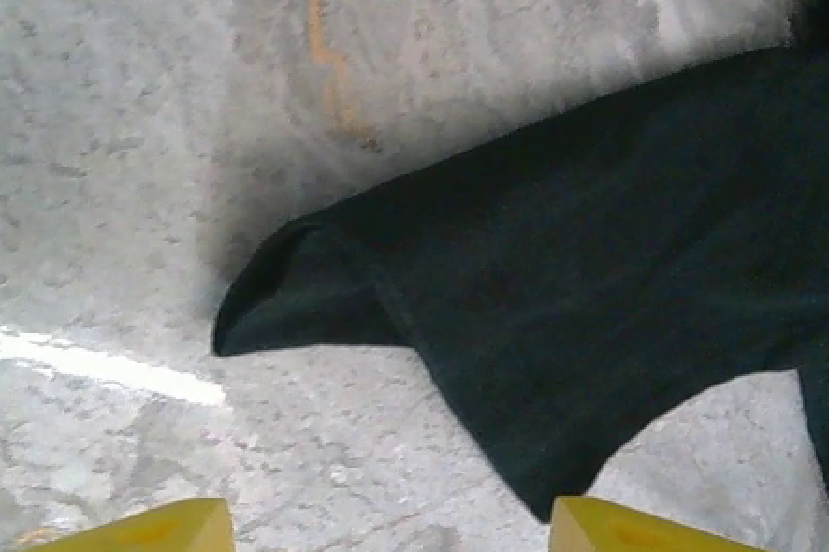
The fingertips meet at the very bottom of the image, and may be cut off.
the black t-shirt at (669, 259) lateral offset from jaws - Right by 74 millimetres.
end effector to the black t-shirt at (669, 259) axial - 106 millimetres.
